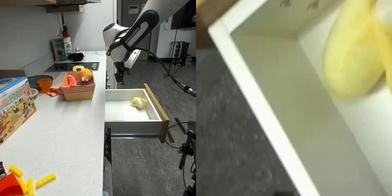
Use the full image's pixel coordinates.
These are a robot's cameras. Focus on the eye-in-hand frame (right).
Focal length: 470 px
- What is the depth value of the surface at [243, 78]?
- 32.7 centimeters
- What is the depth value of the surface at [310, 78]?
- 39.1 centimeters
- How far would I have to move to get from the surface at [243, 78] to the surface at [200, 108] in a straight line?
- 108.7 centimeters
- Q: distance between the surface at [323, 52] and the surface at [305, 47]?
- 3.9 centimeters
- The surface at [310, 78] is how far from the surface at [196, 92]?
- 103.8 centimeters
